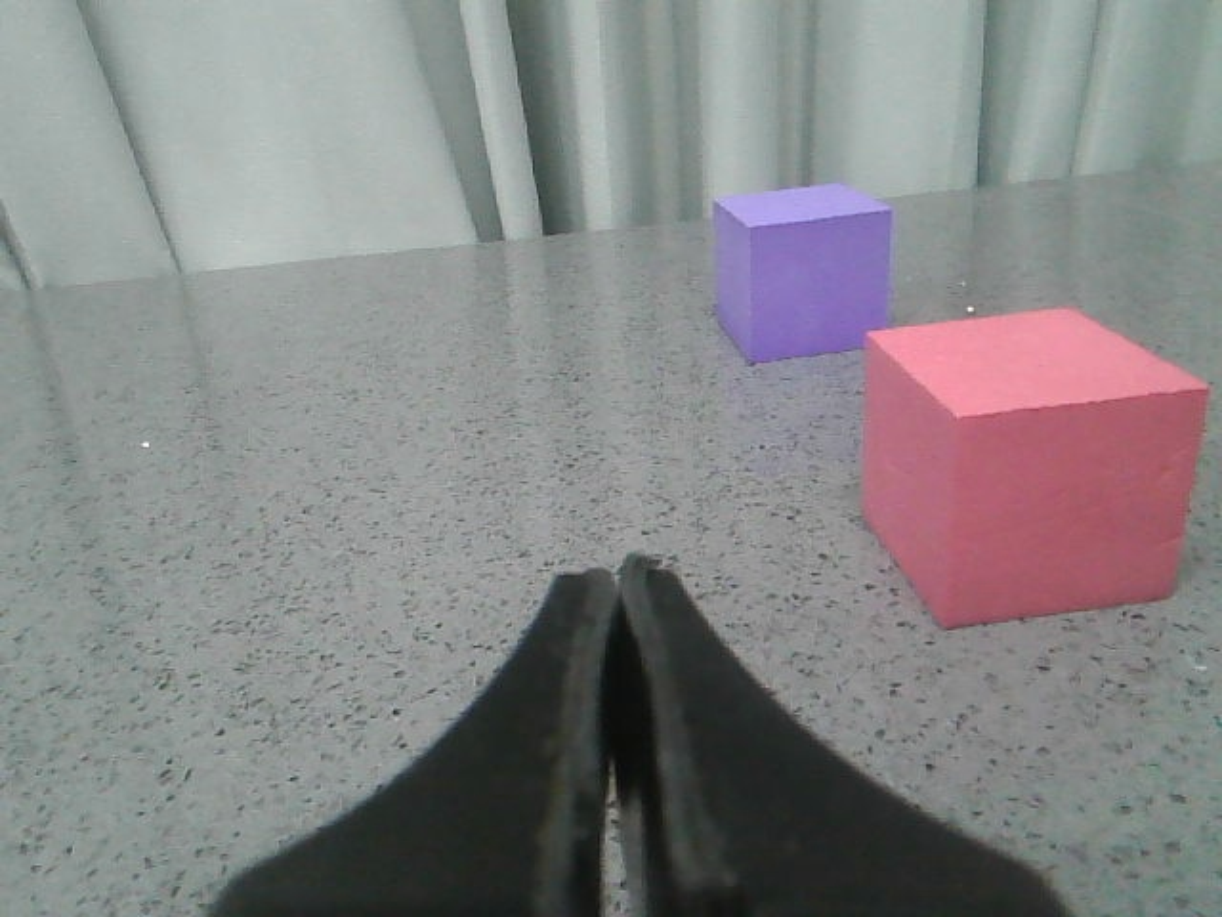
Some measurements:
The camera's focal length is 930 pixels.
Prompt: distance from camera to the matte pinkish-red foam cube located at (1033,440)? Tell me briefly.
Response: Roughly 0.215 metres.

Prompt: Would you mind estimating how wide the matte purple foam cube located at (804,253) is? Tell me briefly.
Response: Around 0.079 metres across.

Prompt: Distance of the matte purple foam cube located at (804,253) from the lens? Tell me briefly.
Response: Maybe 0.383 metres.

